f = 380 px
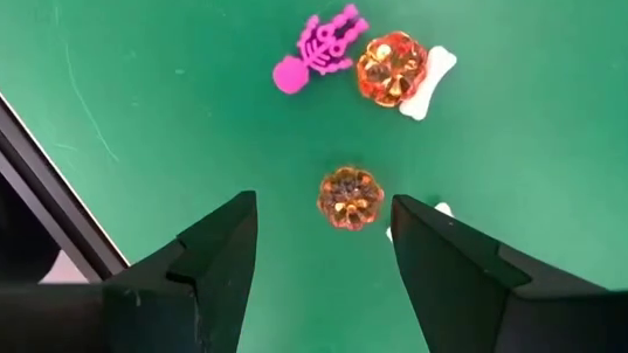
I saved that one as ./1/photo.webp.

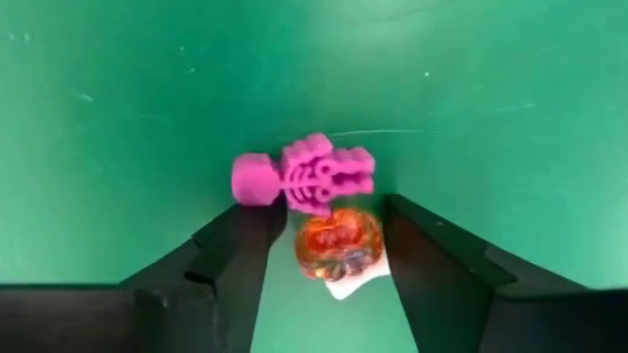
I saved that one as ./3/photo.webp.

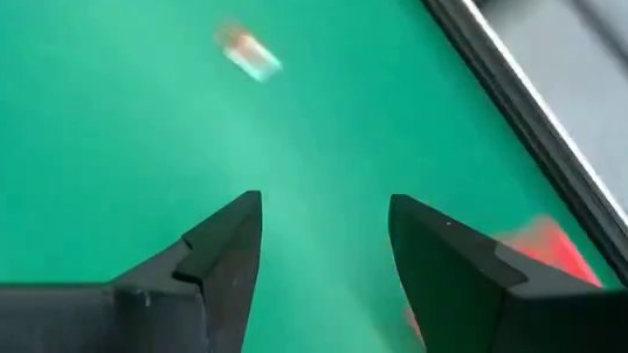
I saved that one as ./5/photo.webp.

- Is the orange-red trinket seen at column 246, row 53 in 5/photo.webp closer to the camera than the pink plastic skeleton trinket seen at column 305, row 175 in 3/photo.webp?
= No
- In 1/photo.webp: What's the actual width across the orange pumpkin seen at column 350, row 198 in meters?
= 0.020
